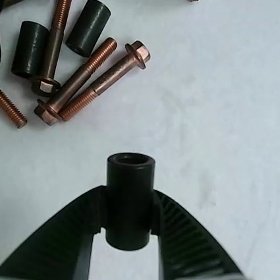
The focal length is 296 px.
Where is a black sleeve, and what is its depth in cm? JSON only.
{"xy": [130, 194], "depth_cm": 12.5}
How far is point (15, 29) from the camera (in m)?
0.205
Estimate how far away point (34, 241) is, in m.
0.099
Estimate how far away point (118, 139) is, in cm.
21.0
